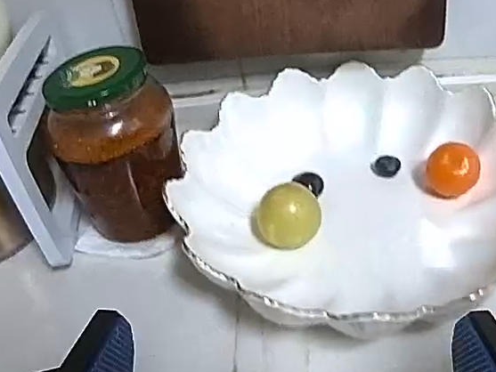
Would sliding the green-lidded jar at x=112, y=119 a little rightward in the image bring it nearer to the small orange at x=454, y=167?
Yes.
If a sideways scanning beam hits the small orange at x=454, y=167 after the yellow-green fruit at x=286, y=215, is it travelling toward the right or left?
Right.
To switch this shot from landscape to portrait, suppose you rotate it a quarter turn to the right, clockwise. Would the yellow-green fruit at x=286, y=215 then sit above or below the green-lidded jar?
Below.
If the photo were a map with north at the top, would the green-lidded jar be south of the yellow-green fruit at x=286, y=215?
No.
With a close-up lens at one fixed working distance, which of the small orange at x=454, y=167 or the green-lidded jar would take more scanning to image completely?
The green-lidded jar.
